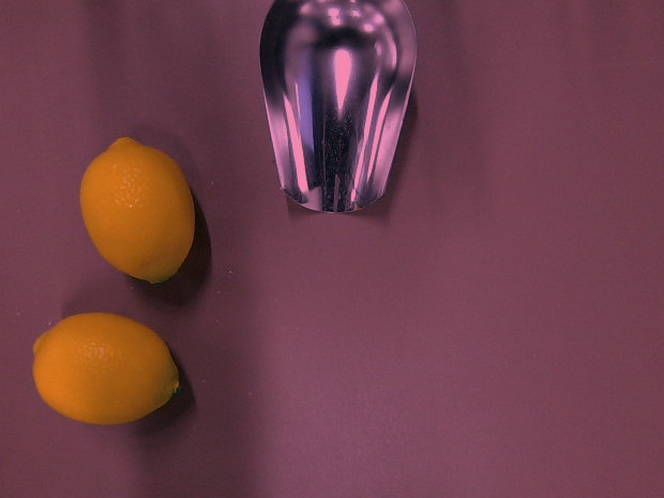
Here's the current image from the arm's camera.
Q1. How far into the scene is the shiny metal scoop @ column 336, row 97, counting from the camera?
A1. ~31.8 centimeters

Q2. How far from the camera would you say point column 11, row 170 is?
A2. ~35.7 centimeters

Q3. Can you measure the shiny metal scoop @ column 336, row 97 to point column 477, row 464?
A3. ~27.4 centimeters

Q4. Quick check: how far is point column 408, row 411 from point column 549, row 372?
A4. ~10.4 centimeters

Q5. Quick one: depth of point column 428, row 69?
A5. ~34.6 centimeters

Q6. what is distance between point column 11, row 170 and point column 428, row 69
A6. ~30.7 centimeters

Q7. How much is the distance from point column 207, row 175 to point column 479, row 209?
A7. ~19.4 centimeters

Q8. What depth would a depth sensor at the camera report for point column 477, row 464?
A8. ~35.6 centimeters

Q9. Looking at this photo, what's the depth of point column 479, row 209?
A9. ~34.8 centimeters

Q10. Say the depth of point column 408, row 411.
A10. ~35.6 centimeters

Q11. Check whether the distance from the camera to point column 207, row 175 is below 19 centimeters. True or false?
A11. false

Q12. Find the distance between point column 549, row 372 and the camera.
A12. ~35.2 centimeters

